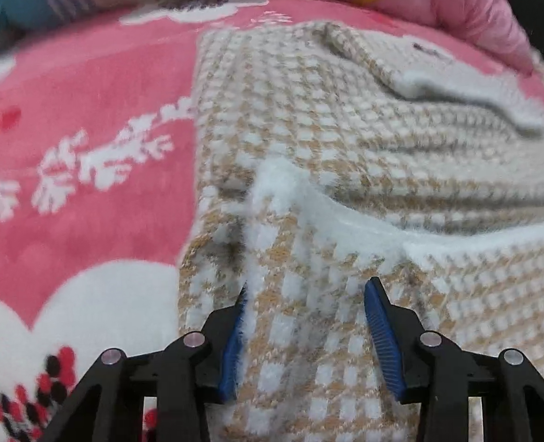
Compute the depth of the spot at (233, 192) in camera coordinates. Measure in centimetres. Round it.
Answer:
Approx. 12 centimetres
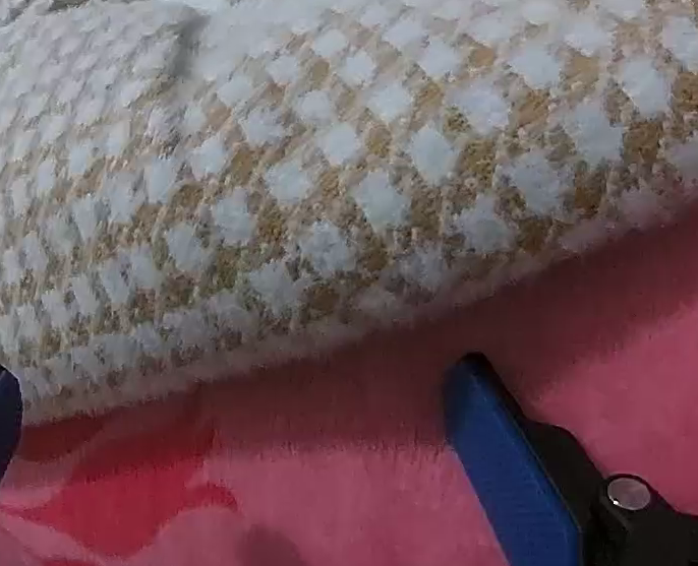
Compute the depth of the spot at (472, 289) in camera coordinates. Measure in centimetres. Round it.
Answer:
Approx. 10 centimetres
